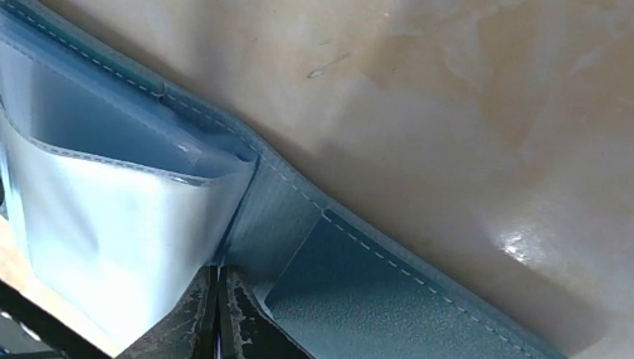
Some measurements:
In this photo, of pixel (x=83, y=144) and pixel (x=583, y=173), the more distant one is pixel (x=83, y=144).
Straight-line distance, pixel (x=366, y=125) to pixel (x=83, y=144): 0.06 m.
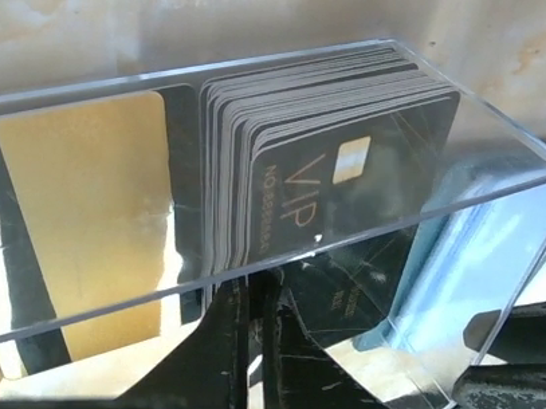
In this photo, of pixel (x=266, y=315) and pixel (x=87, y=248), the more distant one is pixel (x=87, y=248).
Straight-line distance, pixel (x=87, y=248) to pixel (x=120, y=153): 0.03 m.
